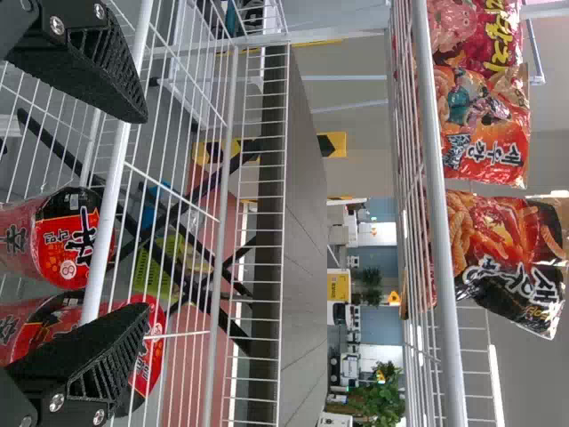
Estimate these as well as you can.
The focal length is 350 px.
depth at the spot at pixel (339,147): 1.7 m
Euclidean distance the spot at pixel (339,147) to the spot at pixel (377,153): 0.2 m
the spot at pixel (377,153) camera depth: 1.7 m
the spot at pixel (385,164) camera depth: 1.8 m
